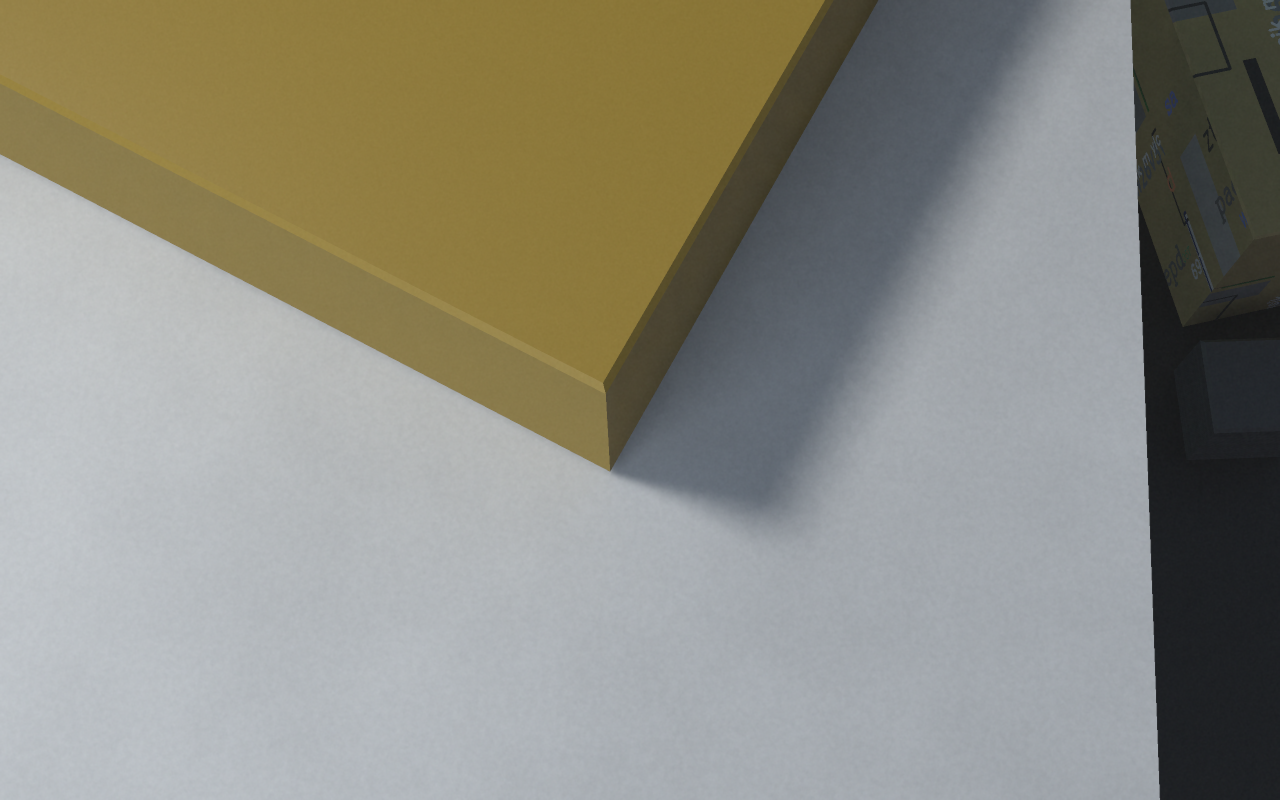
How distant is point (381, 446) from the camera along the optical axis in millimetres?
230

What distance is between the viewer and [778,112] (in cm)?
21.6

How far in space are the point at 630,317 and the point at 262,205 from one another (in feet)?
0.15

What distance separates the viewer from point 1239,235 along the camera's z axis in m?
0.59

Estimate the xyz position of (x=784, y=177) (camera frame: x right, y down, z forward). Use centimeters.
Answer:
(2.0, -3.1, 24.2)

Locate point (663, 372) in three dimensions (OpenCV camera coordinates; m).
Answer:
(0.003, -0.004, 0.230)

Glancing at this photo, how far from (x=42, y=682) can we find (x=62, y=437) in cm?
3.2

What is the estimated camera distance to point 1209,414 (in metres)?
0.61

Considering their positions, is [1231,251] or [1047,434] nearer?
[1047,434]

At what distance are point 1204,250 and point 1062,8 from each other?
0.40 metres

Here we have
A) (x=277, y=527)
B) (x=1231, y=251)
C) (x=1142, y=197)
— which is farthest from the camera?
(x=1142, y=197)

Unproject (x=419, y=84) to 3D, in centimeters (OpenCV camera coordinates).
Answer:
(-2.7, -3.8, 21.0)

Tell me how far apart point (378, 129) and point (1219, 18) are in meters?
0.47

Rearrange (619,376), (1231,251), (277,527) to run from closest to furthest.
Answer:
(619,376)
(277,527)
(1231,251)

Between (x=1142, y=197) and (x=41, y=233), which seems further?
(x=1142, y=197)

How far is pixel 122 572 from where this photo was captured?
0.22 metres

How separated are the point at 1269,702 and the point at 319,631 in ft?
1.56

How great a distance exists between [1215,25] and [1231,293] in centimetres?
9.6

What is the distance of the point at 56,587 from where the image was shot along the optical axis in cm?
22.4

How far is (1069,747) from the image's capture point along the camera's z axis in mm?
217

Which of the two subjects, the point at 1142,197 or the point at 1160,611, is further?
the point at 1142,197

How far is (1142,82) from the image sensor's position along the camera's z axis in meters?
0.65

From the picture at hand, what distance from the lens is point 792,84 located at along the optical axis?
8.51 inches
